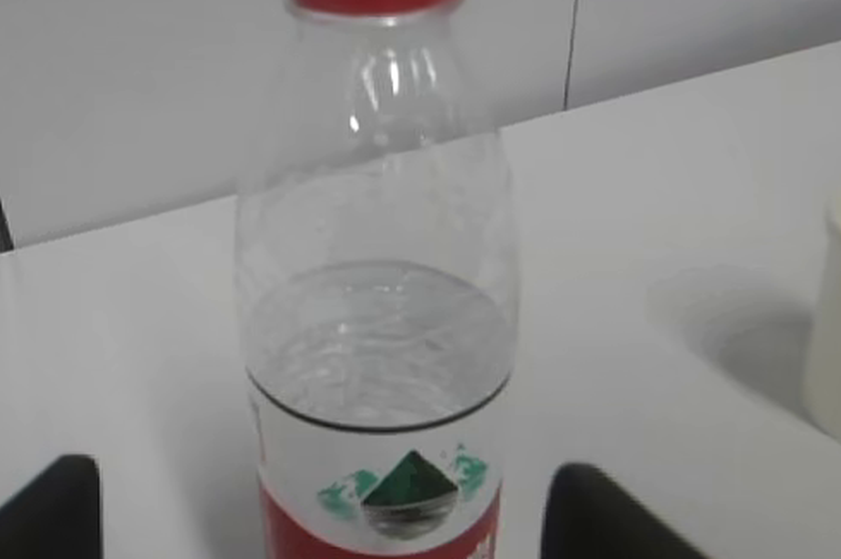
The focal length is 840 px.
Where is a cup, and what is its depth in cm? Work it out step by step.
Position in the image: (834, 362)
Edges: (833, 201), (833, 436)
Apparent size = 436 − 201 = 235 px
True size ≈ 9.0 cm
Distance = focal length × true size / apparent size = 840 × 9.0 / 235 = 32.2 cm
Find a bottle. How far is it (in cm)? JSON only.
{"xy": [376, 278], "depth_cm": 16.2}
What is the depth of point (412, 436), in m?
0.170
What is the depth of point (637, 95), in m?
0.629
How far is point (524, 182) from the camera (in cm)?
51.9
